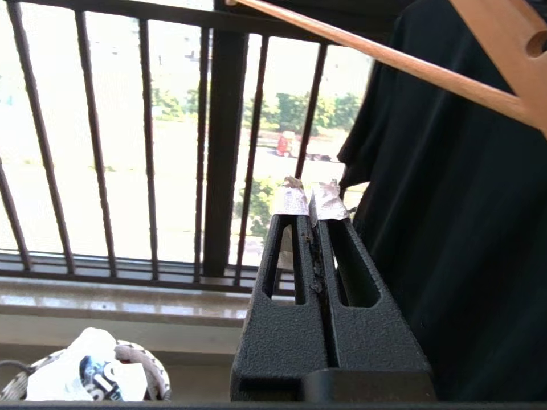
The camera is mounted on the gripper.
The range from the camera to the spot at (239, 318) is 42.3 inches.
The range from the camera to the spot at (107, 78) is 31.5 inches.
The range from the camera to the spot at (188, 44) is 30.9 inches.
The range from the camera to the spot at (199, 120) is 33.7 inches.
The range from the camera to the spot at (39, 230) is 40.5 inches.
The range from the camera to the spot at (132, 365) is 28.7 inches.
